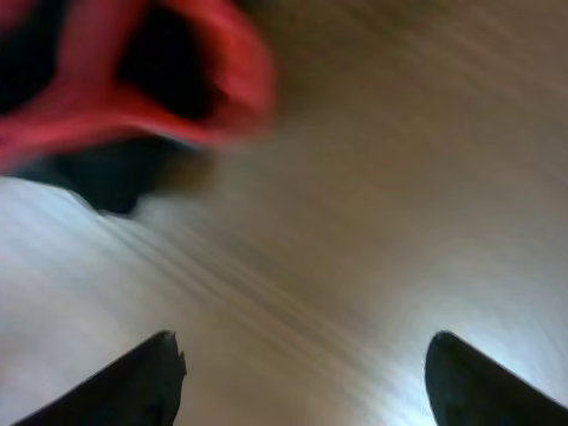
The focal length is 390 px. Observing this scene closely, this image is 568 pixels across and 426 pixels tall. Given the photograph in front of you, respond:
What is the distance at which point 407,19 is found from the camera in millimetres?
151

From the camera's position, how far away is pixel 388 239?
181 mm

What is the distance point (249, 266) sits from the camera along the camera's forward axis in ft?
0.700

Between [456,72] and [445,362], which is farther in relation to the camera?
[456,72]

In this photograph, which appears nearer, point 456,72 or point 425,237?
point 456,72

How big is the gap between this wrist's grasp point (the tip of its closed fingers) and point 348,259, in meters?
0.101

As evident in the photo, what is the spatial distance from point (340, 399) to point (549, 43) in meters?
0.200

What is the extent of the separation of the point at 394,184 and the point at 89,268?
204mm

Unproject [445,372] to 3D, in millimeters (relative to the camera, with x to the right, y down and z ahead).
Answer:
(36, 36, 84)

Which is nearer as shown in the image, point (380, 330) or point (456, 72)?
point (456, 72)

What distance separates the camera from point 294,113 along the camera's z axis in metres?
0.179

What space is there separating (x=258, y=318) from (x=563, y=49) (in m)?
0.190

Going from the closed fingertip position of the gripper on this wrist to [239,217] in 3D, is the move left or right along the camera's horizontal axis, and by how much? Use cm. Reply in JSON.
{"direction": "left", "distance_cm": 2.8}

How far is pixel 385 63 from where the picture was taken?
15.9 cm

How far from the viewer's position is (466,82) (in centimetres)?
15.0

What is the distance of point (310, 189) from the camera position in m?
0.188

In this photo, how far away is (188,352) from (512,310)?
189mm

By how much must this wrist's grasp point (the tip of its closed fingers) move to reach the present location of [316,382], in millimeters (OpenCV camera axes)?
(14, 63, 126)

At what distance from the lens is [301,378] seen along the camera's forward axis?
22.3 cm

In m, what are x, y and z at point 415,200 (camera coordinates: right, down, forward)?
(0.060, -0.006, 0.171)

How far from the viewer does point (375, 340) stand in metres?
0.199

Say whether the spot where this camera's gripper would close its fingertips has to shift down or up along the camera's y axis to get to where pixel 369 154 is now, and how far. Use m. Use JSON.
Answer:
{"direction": "up", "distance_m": 0.061}

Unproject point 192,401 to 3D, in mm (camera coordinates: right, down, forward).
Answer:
(-62, 128, 262)

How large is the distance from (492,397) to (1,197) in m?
0.307

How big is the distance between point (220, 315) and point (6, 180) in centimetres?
17.0

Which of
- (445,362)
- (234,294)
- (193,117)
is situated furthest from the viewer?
(234,294)

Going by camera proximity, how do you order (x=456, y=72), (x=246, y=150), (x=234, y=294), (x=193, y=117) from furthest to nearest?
1. (x=234, y=294)
2. (x=246, y=150)
3. (x=193, y=117)
4. (x=456, y=72)
